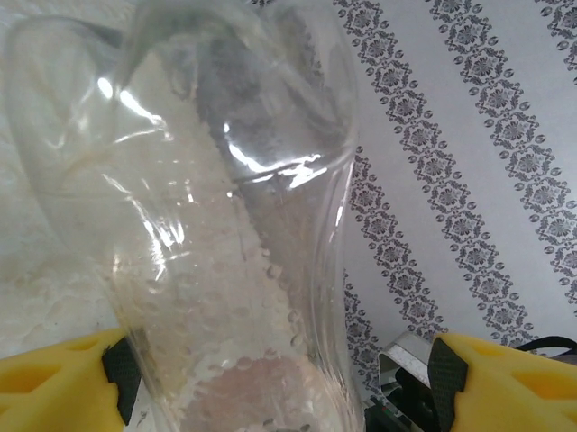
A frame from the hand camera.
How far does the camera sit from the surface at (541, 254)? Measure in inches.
23.6
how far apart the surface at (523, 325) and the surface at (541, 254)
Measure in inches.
5.2
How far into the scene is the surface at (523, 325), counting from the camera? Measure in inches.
24.5
